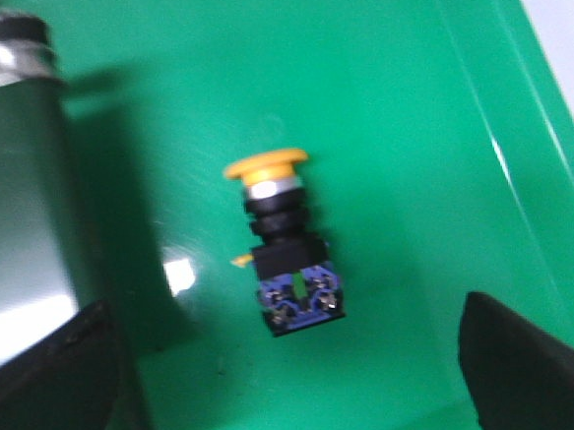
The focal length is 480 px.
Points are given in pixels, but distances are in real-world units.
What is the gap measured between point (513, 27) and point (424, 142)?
0.221 ft

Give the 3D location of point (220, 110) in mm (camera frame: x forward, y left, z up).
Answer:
(249, 35, 54)

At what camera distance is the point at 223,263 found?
0.238 metres

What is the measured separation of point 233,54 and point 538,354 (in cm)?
21.2

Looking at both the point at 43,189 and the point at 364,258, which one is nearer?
the point at 43,189

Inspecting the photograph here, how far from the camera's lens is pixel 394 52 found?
26.4cm

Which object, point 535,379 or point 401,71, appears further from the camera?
point 401,71

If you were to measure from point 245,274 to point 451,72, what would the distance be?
15.4cm

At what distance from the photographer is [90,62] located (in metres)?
0.240

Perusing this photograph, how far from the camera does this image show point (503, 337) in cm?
10.0

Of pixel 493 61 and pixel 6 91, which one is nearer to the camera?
pixel 6 91

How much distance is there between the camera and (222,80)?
0.826 feet

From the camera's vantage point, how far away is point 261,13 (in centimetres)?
26.1

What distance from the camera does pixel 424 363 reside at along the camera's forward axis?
238 mm

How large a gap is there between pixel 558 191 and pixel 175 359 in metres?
0.198

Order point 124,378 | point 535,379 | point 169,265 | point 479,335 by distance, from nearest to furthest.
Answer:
point 535,379, point 479,335, point 124,378, point 169,265

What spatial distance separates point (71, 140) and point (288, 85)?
11.6 cm

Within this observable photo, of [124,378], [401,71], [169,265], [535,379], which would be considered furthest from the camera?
[401,71]

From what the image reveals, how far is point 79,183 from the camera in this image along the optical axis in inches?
7.02

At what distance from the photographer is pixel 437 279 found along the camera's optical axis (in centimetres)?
24.5

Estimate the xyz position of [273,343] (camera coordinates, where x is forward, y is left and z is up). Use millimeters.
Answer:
(234, 7, -62)

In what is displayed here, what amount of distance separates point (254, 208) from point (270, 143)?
0.048 meters

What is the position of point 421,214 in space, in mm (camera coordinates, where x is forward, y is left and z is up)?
(250, -69, 1)
